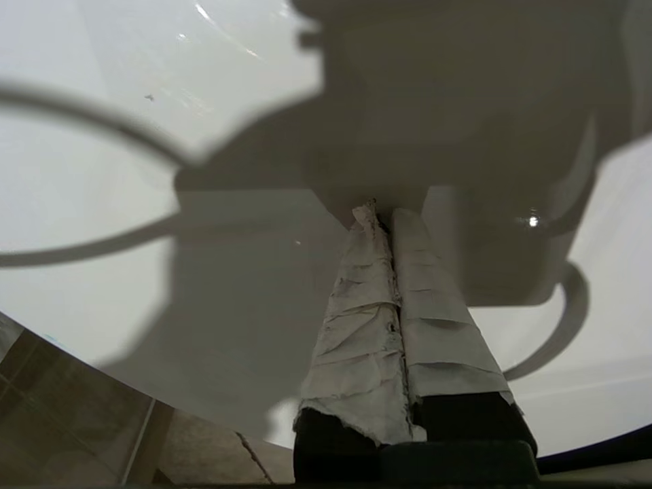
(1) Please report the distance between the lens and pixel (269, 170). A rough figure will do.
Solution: 6 inches.
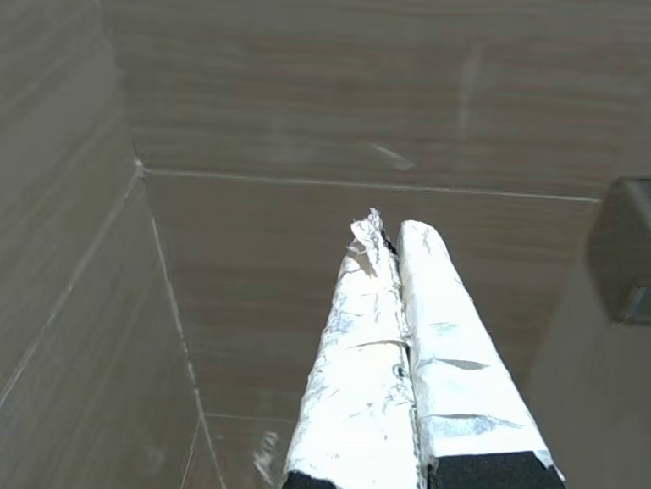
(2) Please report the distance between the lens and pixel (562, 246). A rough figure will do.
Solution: 16 inches.
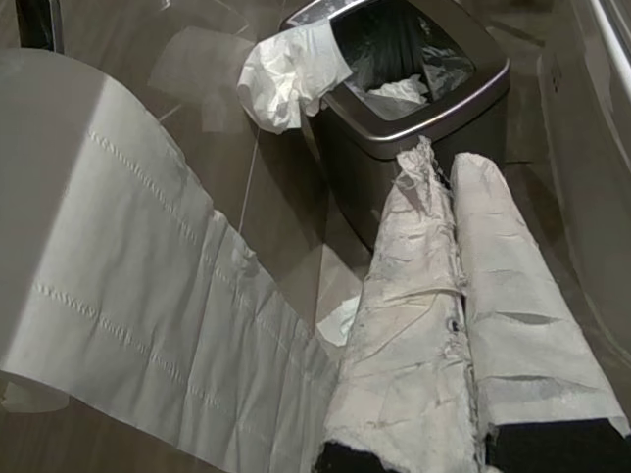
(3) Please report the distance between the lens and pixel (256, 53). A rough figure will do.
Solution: 24 inches.
